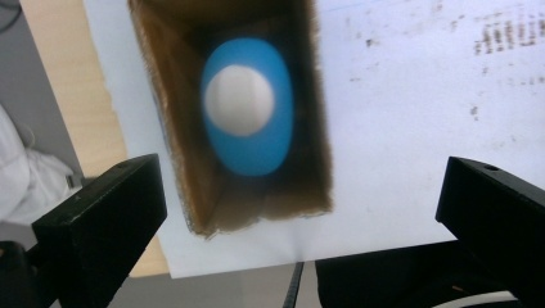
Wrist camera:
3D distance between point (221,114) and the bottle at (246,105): 1.3 cm
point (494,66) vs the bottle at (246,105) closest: The bottle at (246,105)
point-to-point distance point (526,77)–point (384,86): 15.3 cm
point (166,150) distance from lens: 34.7 cm
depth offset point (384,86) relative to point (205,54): 4.1 cm
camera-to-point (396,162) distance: 33.4 cm
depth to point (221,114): 13.1 cm
